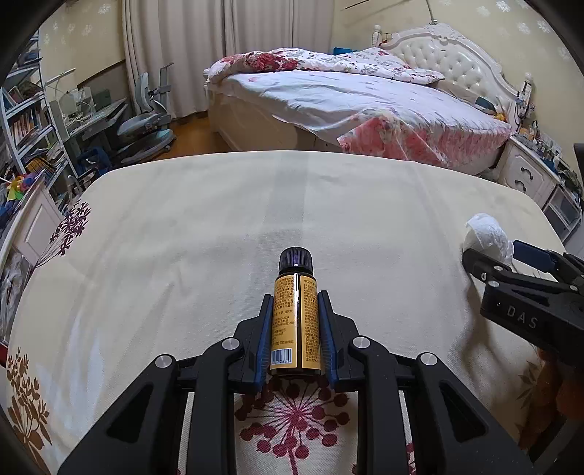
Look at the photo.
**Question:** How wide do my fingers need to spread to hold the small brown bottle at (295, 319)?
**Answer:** Approximately 0.021 m

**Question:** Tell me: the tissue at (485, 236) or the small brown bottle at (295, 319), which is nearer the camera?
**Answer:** The small brown bottle

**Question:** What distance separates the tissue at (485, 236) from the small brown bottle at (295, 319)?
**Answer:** Approximately 0.156 m

